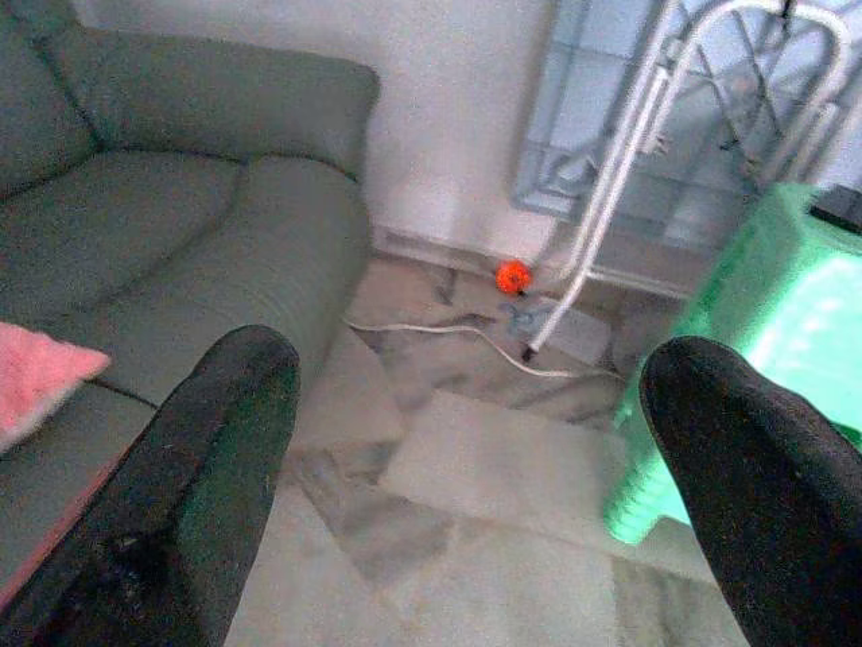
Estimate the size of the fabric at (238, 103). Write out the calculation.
True size ≈ 48.1 cm
Edges: (66, 83), (366, 118)
Apparent size = √((366 - 66)² + (118 - 83)²) = 302 px
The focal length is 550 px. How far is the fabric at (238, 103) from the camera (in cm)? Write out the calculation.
Distance = focal length × true size / apparent size = 550 × 48.1 / 302 = 87.6 cm
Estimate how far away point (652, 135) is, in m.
1.040
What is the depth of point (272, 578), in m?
0.788
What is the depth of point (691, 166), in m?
1.085
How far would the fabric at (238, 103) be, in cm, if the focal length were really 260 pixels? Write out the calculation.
Distance = focal length × true size / apparent size = 260 × 48.1 / 302 = 41.4 cm
